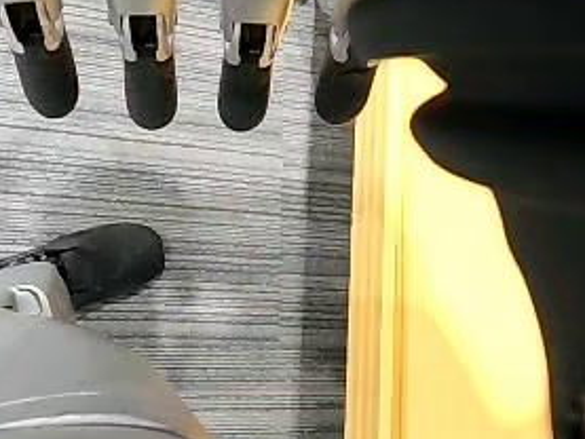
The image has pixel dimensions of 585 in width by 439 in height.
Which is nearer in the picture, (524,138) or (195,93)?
(524,138)

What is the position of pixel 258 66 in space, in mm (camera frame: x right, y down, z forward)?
(-10, -42, 174)

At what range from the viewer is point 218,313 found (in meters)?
0.624

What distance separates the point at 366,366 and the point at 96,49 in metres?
0.380

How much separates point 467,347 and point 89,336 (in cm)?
32.7

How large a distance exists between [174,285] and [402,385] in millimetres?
250

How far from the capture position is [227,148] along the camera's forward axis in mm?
638

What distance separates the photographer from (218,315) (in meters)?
0.623

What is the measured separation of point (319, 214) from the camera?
67.5cm

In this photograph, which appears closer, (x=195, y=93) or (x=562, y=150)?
(x=562, y=150)

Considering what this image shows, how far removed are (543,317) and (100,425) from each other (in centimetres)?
8.2

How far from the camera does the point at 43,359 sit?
16.5cm

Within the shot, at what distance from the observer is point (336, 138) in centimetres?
68.9

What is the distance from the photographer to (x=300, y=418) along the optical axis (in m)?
0.652

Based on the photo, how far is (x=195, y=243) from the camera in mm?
618

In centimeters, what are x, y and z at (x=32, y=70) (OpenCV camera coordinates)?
(-6.8, -3.9, 16.0)

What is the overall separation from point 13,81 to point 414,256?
385 mm

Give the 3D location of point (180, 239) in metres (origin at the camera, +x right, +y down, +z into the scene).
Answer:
(-0.110, 0.020, 0.612)

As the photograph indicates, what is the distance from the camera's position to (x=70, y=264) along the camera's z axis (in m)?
0.510

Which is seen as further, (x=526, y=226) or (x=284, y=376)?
(x=284, y=376)

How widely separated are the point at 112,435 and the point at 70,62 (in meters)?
0.102
